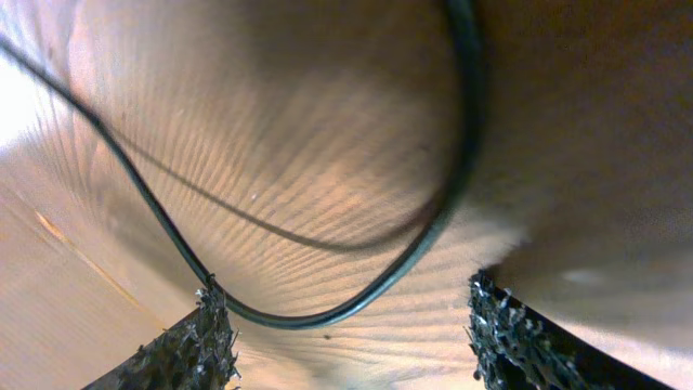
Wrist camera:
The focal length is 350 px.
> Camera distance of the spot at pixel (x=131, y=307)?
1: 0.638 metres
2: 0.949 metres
1
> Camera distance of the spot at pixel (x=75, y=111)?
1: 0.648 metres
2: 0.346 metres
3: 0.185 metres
3
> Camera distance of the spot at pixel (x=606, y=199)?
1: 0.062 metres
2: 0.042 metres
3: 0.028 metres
1
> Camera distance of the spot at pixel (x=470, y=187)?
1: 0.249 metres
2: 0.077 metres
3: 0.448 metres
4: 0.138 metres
2
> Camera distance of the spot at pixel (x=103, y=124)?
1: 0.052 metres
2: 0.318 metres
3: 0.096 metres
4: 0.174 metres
4
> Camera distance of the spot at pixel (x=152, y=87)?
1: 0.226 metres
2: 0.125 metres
2
